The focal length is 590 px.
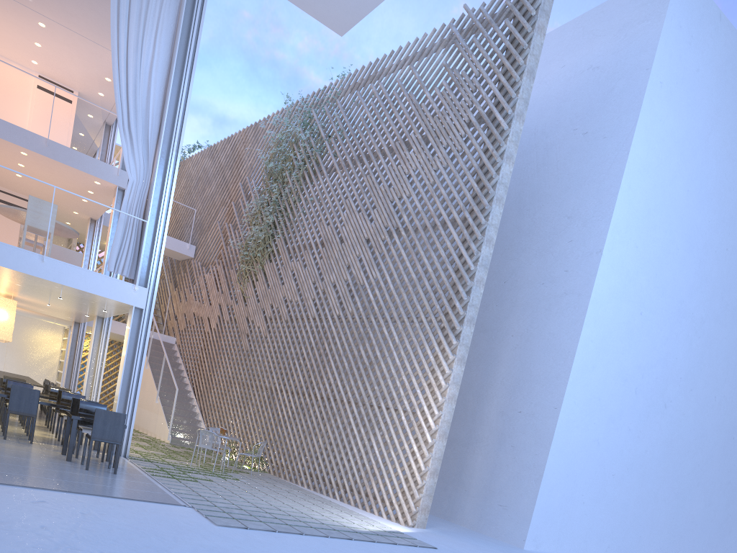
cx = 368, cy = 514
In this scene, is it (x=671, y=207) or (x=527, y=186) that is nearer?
(x=671, y=207)

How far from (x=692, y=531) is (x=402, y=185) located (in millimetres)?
4639

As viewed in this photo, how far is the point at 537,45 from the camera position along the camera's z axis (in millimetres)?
4382

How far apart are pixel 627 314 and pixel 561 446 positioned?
1278 mm

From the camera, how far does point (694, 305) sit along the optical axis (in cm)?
555

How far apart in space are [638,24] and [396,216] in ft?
7.66

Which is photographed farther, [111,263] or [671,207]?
[671,207]

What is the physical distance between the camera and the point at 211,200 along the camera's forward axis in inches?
330

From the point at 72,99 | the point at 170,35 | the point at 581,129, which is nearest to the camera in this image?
the point at 170,35

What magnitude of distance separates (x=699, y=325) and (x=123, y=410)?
17.6ft

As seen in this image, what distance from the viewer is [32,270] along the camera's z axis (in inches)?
172

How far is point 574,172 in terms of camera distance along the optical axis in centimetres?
505

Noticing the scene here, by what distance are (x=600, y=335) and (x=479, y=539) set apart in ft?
6.48

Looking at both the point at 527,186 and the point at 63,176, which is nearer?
the point at 527,186

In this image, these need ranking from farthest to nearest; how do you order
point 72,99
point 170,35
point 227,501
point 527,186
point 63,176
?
point 72,99 > point 63,176 > point 527,186 > point 170,35 > point 227,501

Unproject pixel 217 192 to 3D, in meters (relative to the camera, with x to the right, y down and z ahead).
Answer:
(-2.09, -4.47, 8.23)

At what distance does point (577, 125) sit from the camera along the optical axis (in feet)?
16.7

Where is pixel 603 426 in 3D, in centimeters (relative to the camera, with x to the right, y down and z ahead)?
(208, -78, 524)

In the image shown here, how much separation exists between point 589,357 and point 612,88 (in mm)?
2173

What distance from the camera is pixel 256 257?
7022 mm

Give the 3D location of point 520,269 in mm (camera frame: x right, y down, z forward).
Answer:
(1398, -2250, 5440)

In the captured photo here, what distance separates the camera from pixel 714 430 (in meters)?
6.24

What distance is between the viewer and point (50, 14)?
546 cm
